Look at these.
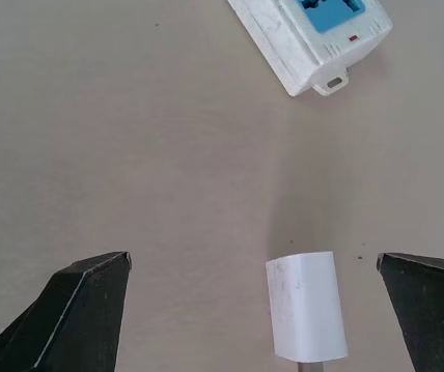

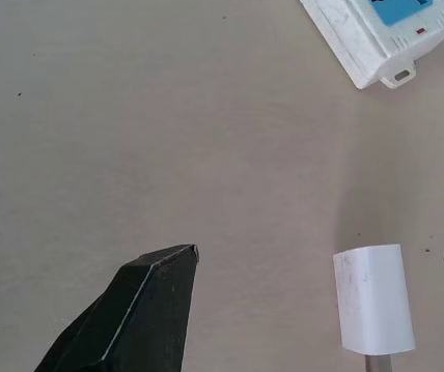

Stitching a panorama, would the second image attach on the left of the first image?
Yes
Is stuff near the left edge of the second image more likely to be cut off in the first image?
Yes
